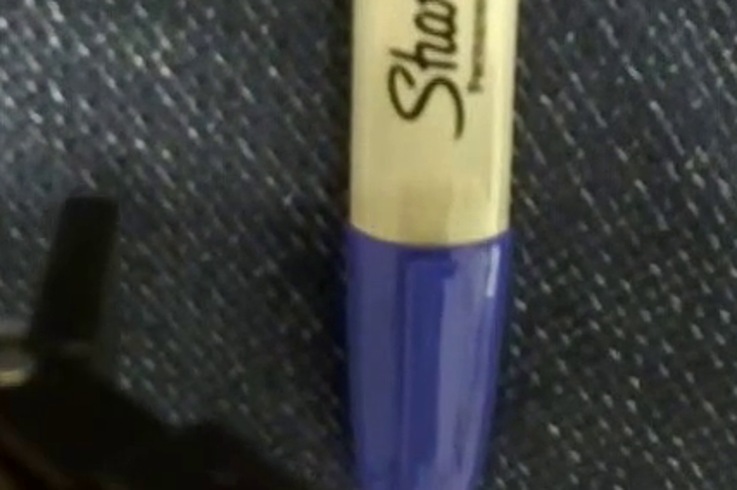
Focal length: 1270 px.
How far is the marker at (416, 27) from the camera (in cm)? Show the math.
Real span ≈ 2.0 cm
Edge pixels: (354, 26), (515, 30)
Span in pixels = √((515 - 354)² + (30 - 26)²) = 161 px
Depth = focal length × real span / span in pixels = 1270 × 2.0 / 161 = 15.8 cm
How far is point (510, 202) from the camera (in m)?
0.182
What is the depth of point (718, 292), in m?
0.184
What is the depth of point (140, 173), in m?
0.180
